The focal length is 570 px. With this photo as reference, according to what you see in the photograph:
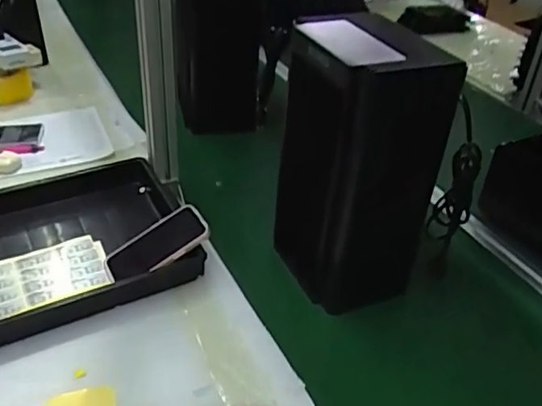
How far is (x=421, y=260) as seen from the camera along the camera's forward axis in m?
0.788

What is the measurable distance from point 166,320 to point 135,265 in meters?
0.113

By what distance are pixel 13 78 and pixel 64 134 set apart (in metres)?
0.220

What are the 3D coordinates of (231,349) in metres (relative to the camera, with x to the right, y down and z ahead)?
(-0.049, 0.180, 0.702)

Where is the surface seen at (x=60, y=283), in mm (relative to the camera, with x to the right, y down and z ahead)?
(-288, 110, 779)

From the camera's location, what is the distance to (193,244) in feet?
2.578

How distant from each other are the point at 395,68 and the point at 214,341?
38.8 centimetres

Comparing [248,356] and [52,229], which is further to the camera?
[52,229]

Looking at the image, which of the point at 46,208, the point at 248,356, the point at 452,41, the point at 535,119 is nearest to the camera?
the point at 248,356

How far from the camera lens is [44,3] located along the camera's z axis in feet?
5.457

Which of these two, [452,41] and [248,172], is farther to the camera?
[452,41]

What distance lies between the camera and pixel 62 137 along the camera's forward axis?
110.9 cm

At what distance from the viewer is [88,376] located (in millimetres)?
692

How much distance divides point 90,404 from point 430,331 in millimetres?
468

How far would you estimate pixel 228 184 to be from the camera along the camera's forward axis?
1.050 m

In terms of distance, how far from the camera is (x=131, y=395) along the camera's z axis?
2.221 feet

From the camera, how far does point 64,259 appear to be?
823 mm

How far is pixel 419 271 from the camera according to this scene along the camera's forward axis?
799 millimetres

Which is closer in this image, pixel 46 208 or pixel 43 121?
pixel 46 208

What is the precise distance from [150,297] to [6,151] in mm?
436

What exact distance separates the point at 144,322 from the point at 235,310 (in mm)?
121

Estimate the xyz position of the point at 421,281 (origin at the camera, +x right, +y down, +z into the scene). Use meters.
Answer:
(0.211, 0.110, 0.801)

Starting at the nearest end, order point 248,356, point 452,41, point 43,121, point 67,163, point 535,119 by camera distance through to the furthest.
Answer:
point 248,356
point 67,163
point 43,121
point 535,119
point 452,41
